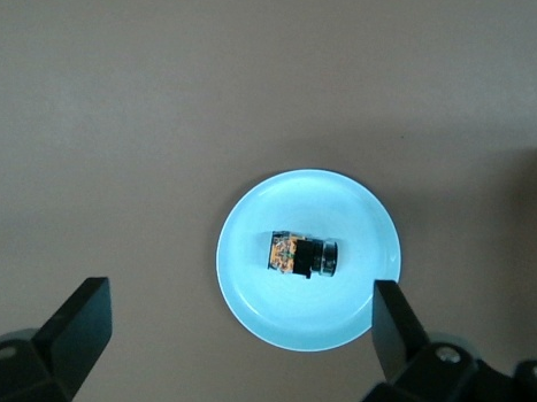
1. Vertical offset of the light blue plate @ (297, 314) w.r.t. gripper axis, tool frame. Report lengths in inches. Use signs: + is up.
-5.9
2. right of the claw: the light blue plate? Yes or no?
Yes.
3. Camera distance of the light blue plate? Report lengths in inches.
18.3
